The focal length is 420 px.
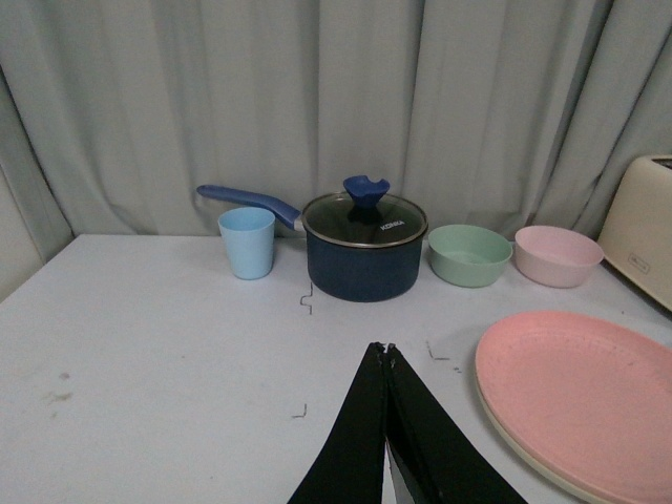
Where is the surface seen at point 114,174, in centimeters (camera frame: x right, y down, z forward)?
(-32.7, -12.3, 61.6)

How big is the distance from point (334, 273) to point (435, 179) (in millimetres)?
217

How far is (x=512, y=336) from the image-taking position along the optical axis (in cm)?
46.1

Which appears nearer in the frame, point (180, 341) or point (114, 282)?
point (180, 341)

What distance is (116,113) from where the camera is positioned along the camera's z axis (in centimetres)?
56.2

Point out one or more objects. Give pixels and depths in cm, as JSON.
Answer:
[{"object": "pink plate", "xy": [587, 393], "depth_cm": 41.3}]

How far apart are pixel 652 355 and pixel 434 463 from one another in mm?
495

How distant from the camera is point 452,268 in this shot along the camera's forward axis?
57.9 cm

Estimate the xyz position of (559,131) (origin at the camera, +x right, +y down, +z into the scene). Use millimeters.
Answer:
(321, -182, 598)

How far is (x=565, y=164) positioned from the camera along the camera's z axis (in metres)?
0.611

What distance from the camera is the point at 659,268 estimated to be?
540 mm

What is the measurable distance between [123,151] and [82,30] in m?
0.153

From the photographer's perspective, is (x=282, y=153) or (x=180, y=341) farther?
(x=282, y=153)

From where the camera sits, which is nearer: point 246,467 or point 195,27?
point 246,467

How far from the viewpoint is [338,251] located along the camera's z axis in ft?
1.671

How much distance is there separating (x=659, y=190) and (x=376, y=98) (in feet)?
1.268

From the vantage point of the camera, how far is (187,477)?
1.119 ft

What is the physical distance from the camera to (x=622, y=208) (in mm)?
604
